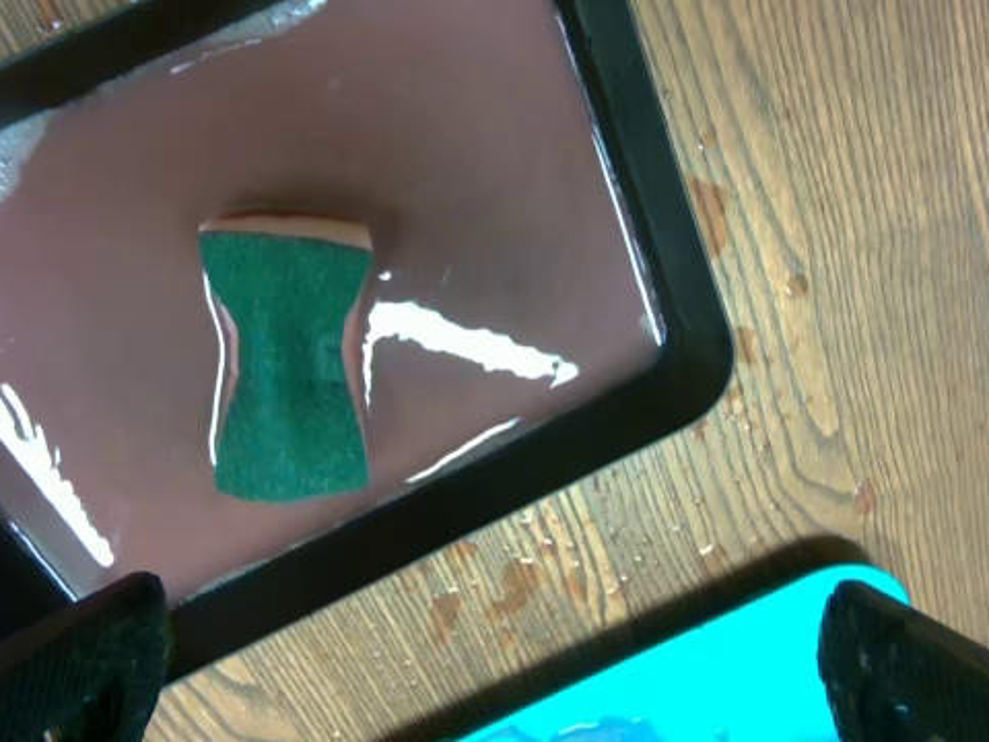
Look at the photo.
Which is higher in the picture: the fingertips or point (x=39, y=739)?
the fingertips

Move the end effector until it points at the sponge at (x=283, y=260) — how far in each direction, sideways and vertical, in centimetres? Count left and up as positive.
+6.3, +1.4

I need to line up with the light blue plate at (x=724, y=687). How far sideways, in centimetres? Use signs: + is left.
-11.5

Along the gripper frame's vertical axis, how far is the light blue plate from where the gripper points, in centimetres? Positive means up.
-21.7

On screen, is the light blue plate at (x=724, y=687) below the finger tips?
yes

